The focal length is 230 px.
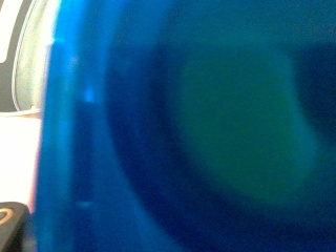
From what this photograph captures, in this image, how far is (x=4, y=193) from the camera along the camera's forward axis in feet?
0.61

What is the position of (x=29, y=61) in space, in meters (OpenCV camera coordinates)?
(-0.118, -0.055, 0.195)

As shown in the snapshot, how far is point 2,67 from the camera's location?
0.18 metres

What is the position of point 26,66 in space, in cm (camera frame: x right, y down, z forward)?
(-12.1, -5.0, 19.5)

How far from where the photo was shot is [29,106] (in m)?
0.19

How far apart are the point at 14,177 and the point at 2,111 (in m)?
0.06

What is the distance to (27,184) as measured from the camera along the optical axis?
18.5 centimetres

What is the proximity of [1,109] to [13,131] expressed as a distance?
0.03m

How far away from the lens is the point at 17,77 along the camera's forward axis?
7.62 inches

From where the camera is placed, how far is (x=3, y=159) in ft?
0.62

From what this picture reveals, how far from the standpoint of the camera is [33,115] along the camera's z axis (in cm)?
15.8

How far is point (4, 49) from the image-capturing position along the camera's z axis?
188mm

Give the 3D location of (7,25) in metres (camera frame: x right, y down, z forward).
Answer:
(-0.134, -0.084, 0.192)

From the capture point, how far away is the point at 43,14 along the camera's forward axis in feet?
0.65
